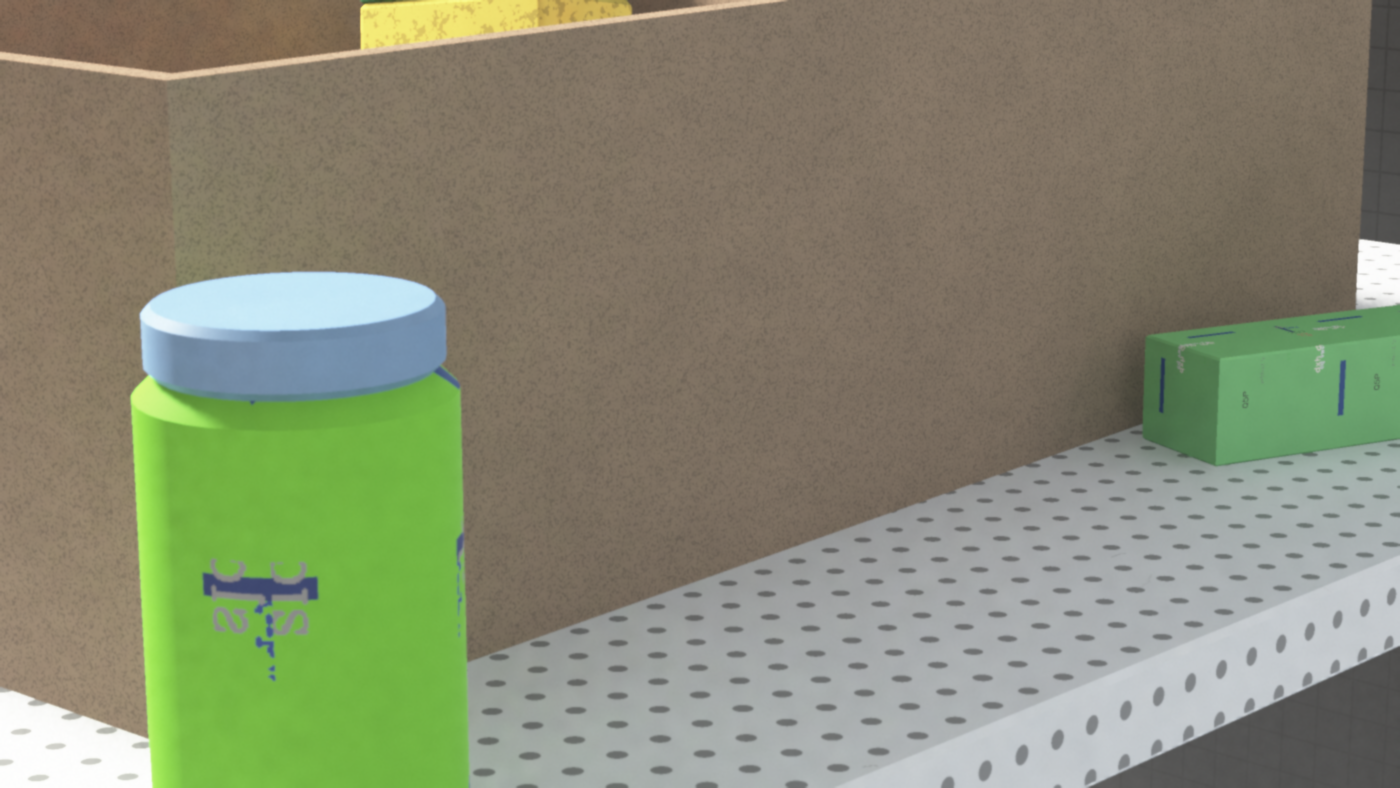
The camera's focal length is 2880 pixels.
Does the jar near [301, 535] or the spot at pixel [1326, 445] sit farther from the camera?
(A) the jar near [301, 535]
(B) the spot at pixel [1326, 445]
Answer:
B
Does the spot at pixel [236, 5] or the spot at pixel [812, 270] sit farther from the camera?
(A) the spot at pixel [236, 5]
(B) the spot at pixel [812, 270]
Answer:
A
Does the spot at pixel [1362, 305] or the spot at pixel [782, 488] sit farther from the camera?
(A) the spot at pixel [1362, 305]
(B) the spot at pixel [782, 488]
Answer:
A
